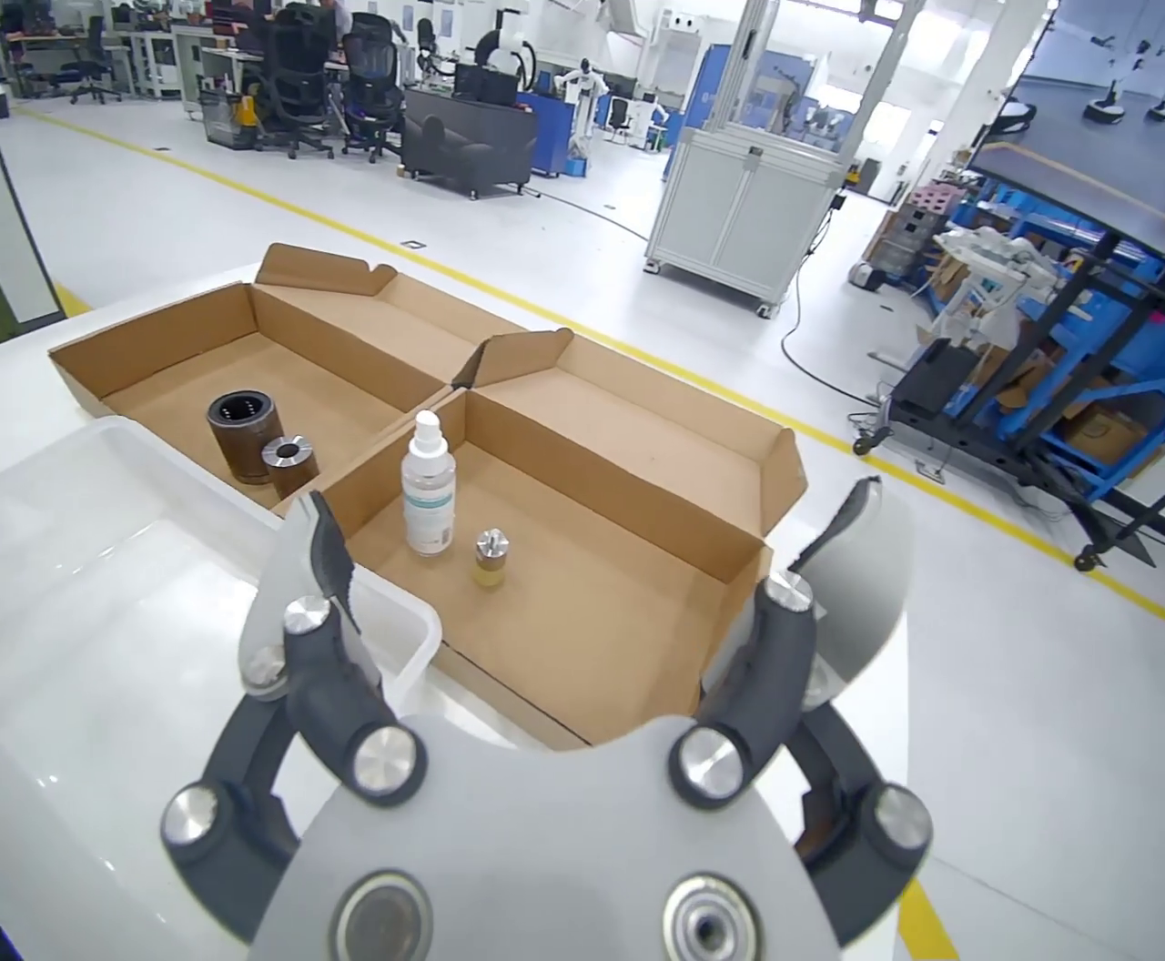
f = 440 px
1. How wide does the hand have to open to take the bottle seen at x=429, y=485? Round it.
4cm
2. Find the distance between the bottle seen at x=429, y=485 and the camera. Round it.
32cm
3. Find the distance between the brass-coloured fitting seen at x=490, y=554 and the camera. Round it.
34cm
